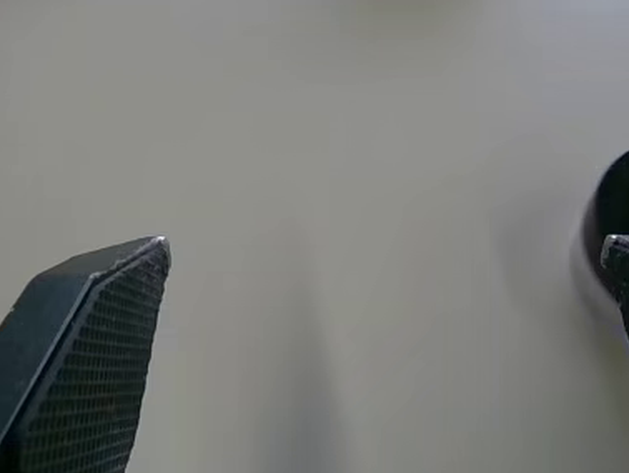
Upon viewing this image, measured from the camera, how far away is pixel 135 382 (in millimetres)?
85

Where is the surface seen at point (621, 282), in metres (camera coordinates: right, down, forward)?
(0.046, 0.007, 0.098)

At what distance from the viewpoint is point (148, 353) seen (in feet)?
0.302

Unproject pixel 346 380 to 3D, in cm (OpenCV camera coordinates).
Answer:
(0.8, 3.6, 16.8)

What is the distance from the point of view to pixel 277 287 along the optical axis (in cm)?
18.2

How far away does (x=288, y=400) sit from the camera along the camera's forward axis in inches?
6.52

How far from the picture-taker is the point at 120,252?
0.299 feet

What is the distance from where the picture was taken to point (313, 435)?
16.1cm

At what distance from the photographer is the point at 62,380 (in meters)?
0.064

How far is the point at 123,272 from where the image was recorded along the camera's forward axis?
0.271 ft

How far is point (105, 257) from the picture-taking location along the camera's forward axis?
0.089m

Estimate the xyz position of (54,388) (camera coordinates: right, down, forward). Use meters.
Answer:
(-0.025, 0.014, 0.063)
